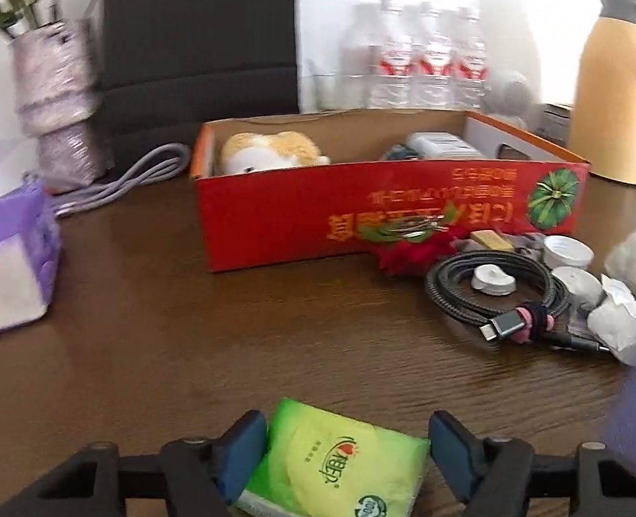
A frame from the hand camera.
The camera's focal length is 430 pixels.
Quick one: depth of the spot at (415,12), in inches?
It's roughly 22.5 in from the lens.
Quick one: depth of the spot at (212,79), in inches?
It's roughly 19.7 in from the lens.
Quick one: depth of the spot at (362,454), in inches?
It's roughly 5.0 in from the lens.
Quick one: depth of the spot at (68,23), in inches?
It's roughly 17.0 in from the lens.
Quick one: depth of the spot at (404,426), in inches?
It's roughly 7.2 in from the lens.
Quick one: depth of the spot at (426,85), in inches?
It's roughly 23.6 in from the lens.
